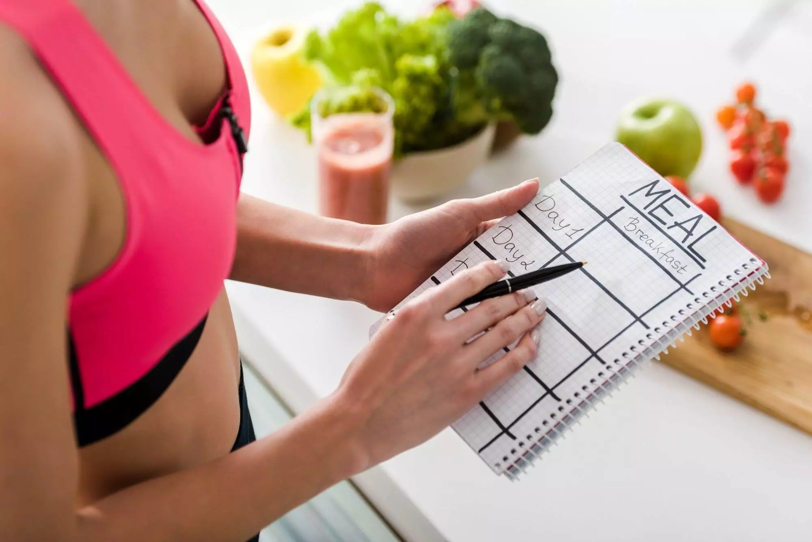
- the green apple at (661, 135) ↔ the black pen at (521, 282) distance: 15.1 in
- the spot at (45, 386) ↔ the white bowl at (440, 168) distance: 20.9 in
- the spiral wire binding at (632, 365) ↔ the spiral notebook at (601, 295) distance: 2.0 in
